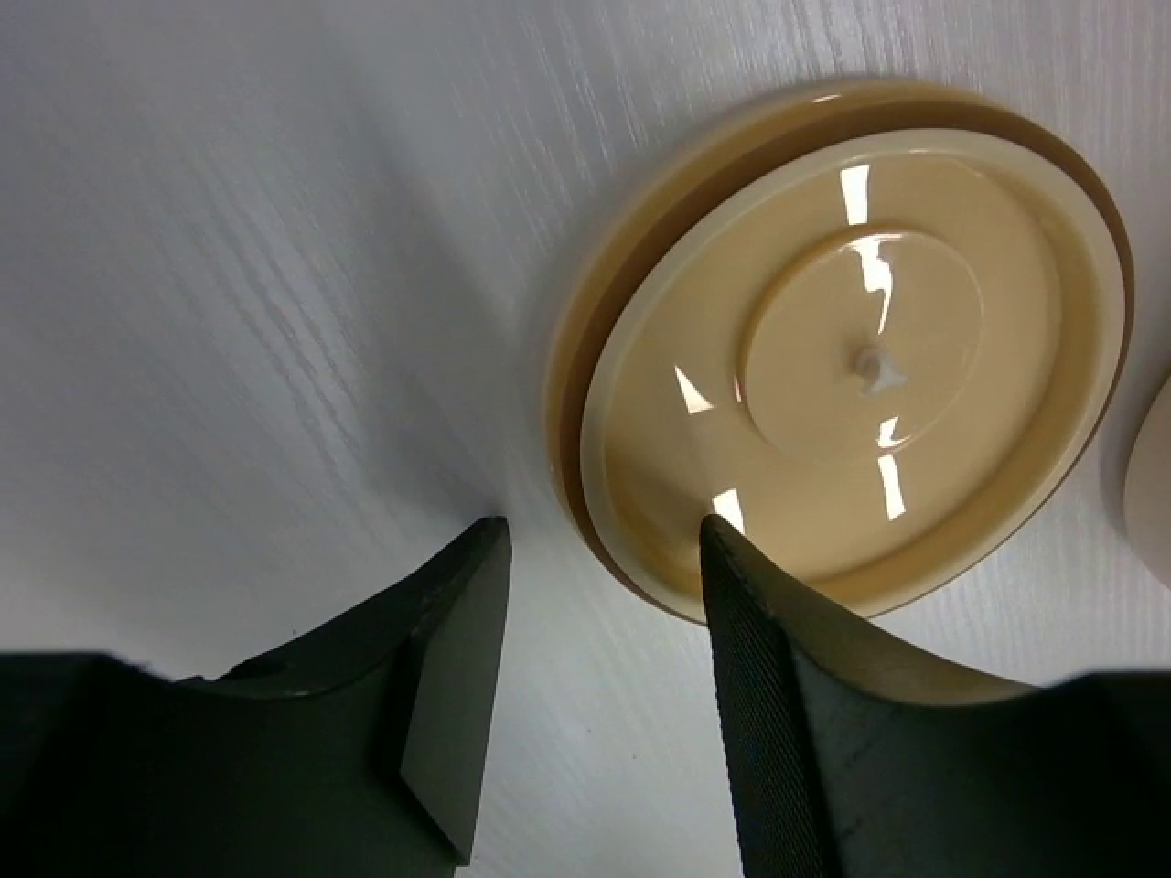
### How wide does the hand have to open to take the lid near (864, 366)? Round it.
11 centimetres

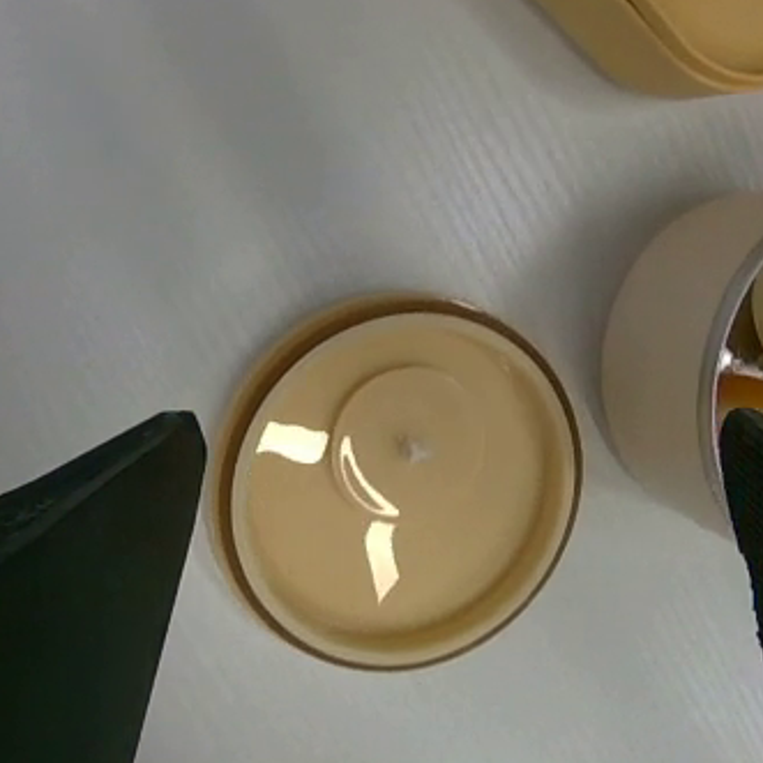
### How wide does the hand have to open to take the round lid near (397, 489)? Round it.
11 centimetres

